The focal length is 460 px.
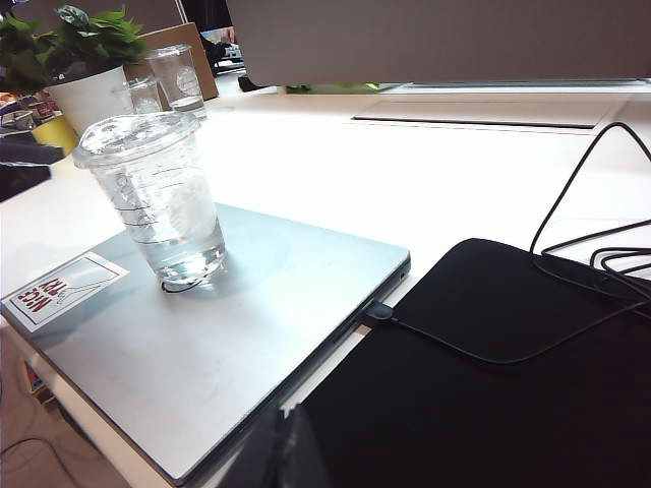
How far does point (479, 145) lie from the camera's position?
56.1cm

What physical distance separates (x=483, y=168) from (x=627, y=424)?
1.087 ft

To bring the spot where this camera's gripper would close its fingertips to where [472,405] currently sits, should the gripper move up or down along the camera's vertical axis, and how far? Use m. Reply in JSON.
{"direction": "down", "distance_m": 0.050}

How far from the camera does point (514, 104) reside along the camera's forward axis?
2.159 feet

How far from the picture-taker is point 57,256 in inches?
21.29

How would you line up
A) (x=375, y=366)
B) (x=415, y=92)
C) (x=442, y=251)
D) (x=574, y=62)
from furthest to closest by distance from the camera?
1. (x=415, y=92)
2. (x=574, y=62)
3. (x=442, y=251)
4. (x=375, y=366)

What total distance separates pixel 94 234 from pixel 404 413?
0.475 m

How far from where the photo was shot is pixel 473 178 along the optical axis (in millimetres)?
493

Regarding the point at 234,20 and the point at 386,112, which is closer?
the point at 386,112

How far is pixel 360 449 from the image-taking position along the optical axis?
9.43 inches

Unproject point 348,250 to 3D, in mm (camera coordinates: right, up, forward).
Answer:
(14, -7, 382)

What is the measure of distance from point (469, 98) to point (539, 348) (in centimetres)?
54.7

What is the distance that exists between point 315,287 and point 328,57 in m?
0.675

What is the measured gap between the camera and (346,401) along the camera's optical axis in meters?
0.268

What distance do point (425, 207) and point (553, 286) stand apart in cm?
16.7

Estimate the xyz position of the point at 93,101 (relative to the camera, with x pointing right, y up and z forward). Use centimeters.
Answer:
(-46.4, 27.6, 90.6)

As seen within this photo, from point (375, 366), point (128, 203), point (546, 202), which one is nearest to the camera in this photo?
point (375, 366)

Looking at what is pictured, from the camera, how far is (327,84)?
94.8cm

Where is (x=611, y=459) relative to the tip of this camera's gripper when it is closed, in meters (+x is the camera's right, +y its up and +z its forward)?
(0.137, -0.062, 0.115)

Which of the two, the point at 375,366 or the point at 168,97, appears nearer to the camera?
the point at 375,366

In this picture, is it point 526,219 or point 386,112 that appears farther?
point 386,112

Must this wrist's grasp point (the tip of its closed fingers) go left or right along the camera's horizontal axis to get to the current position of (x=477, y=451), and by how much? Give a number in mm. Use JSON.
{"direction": "right", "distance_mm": 80}

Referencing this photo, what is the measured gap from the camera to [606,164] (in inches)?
18.07

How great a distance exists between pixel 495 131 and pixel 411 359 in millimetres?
403

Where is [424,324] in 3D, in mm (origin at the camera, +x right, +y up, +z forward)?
(62, -55, 309)

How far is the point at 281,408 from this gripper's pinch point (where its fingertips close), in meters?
0.191

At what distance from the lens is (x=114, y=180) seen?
0.336 m
